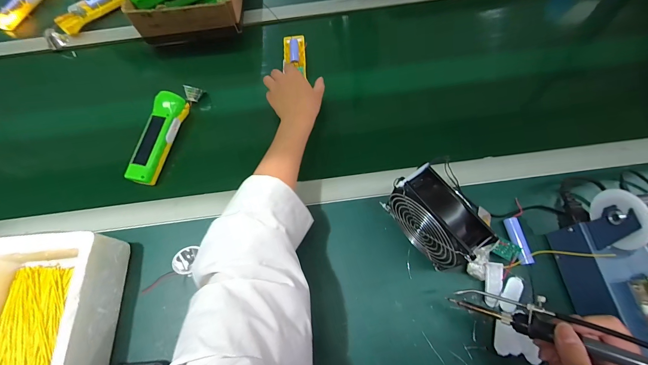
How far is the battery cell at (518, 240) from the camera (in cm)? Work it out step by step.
Opposite edges: (509, 217), (528, 264)
Physical size ≈ 7.3 cm
Size in the image = √((528 - 509)² + (264 - 217)²) = 51 px
Focal length ≈ 280 px
Distance from the camera = focal length × physical size / size in the image = 280 × 7.3 / 51 = 40.1 cm
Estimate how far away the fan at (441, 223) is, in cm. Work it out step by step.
Opposite edges: (400, 178), (466, 264)
Physical size ≈ 14.2 cm
Size in the image = √((466 - 400)² + (264 - 178)²) = 108 px
Distance from the camera = focal length × physical size / size in the image = 280 × 14.2 / 108 = 36.8 cm
